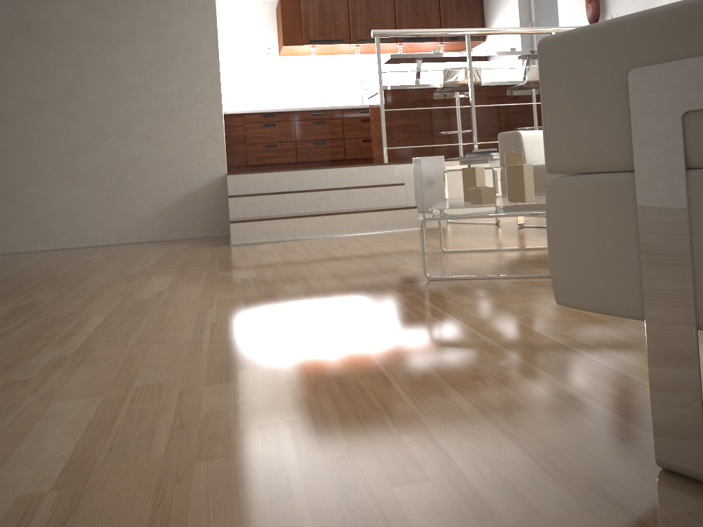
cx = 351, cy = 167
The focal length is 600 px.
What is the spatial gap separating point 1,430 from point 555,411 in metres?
0.92

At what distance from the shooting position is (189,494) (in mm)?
770

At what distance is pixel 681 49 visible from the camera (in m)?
0.70

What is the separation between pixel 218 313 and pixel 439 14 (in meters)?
6.79

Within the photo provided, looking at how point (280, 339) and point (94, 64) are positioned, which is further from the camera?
point (94, 64)

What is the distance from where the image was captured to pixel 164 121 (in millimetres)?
4342

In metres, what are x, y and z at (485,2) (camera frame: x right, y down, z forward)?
(1.78, -2.19, 7.99)

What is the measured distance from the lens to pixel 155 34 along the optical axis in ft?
14.2

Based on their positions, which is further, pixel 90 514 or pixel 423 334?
pixel 423 334

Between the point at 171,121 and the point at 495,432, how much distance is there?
12.6 ft

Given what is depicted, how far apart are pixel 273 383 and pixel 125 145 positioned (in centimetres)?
349

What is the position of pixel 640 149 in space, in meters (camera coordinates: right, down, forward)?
(0.36, -0.02, 0.74)

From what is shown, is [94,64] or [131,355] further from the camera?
[94,64]

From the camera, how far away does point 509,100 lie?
20.6 ft

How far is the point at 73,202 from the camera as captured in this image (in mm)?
4207

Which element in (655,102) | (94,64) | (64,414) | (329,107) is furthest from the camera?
(329,107)

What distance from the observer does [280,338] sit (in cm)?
148

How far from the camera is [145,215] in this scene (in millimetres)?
4301

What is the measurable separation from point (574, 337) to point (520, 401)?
397 mm

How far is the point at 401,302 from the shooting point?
1.79 metres

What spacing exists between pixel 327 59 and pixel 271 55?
767 millimetres

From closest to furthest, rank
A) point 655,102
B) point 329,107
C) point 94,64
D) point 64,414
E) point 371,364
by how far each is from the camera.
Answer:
point 655,102
point 64,414
point 371,364
point 94,64
point 329,107

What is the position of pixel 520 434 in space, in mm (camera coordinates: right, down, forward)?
(247, 390, 876)
